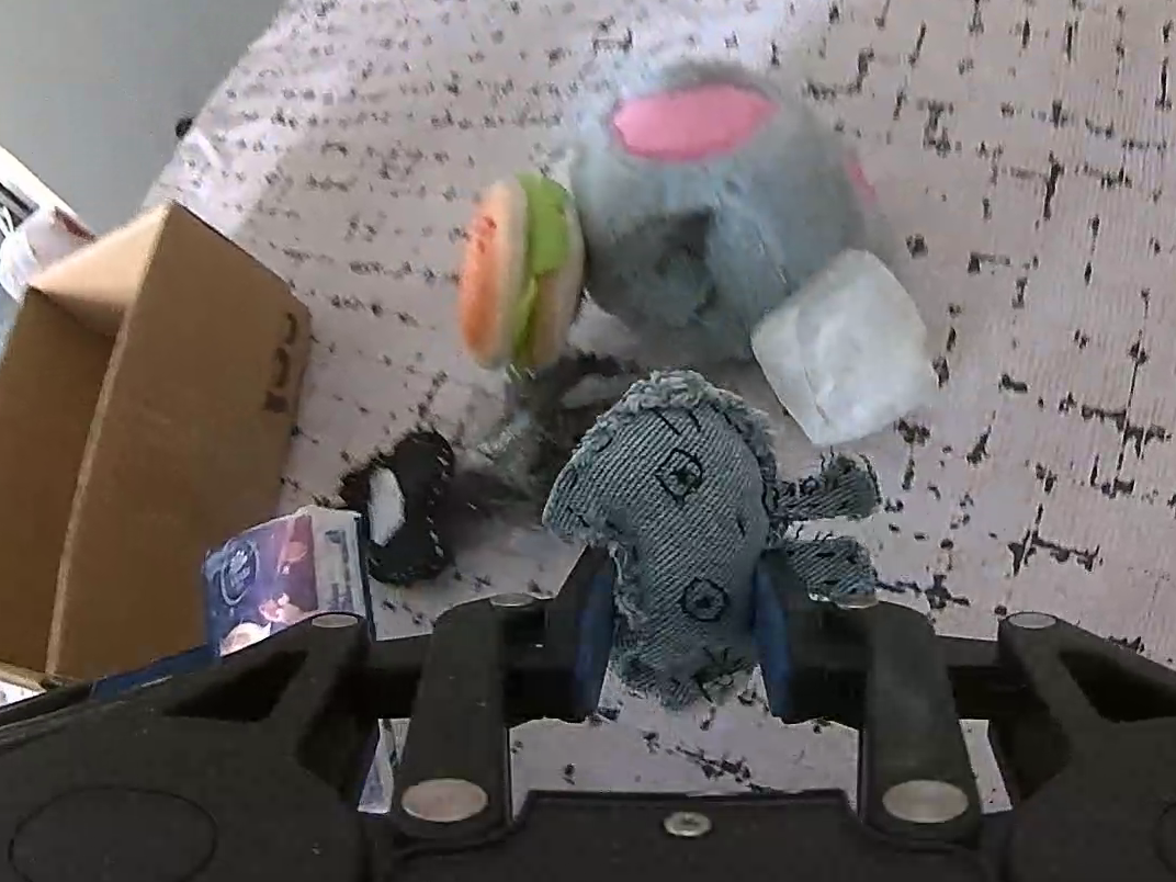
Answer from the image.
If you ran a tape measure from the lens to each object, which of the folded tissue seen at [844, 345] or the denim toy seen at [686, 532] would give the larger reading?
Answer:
the folded tissue
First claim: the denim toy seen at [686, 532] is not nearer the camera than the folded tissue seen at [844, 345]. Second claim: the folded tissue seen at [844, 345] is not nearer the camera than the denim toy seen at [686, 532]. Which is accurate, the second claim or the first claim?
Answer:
the second claim
